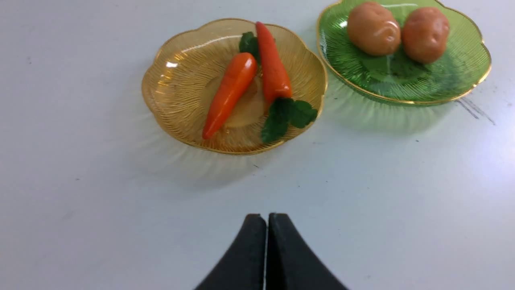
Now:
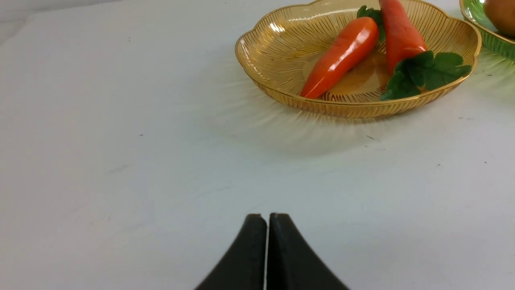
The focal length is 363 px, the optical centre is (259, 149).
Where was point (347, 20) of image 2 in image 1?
[232, 45]
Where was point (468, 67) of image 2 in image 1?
[316, 110]
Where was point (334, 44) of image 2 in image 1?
[223, 82]
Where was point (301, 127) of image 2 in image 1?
[206, 160]
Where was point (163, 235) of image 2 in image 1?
[120, 271]
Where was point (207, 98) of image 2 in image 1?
[124, 136]
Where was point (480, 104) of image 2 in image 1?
[328, 125]
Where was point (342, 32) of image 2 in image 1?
[229, 70]
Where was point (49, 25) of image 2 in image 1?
out of view
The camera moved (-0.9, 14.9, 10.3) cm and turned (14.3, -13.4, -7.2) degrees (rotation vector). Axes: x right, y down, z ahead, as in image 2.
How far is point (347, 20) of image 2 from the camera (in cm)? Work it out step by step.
Match in image 1: (232, 45)
Lens distortion: small
Corrected for the turn = (232, 45) rotated by (-14.3, 13.4, 7.2) degrees = (324, 141)
Parallax in y = 141 - 20 = 121 px
Pixels from centre = 141 - 149 = -8 px
Depth = (focal length * move down - pixels from centre * move ahead) / parallax = (363 * 14.9 - (-8) * 10.3) / 121 = (5408.7 - (-82.4)) / 121 = 5491.1 / 121 = 45.4 cm
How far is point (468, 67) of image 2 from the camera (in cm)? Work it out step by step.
Match in image 1: (316, 110)
Lens distortion: small
Corrected for the turn = (316, 110) rotated by (-14.3, 13.4, 7.2) degrees = (408, 216)
Parallax in y = 216 - 67 = 149 px
Pixels from centre = 216 - 149 = 67 px
Depth = (focal length * move down - pixels from centre * move ahead) / parallax = (363 * 14.9 - 67 * 10.3) / 149 = (5408.7 - 690.1) / 149 = 4718.6 / 149 = 31.7 cm
